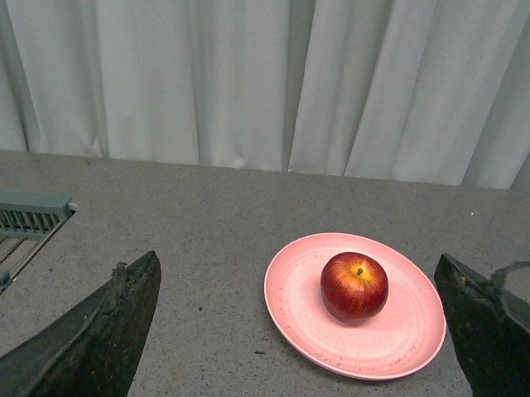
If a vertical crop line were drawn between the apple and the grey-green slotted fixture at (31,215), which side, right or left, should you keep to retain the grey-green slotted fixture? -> left
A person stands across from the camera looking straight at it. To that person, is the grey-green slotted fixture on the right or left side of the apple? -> right
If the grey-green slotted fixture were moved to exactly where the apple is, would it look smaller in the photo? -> no
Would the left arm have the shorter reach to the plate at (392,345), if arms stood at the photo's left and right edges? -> no
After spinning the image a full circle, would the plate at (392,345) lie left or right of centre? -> right
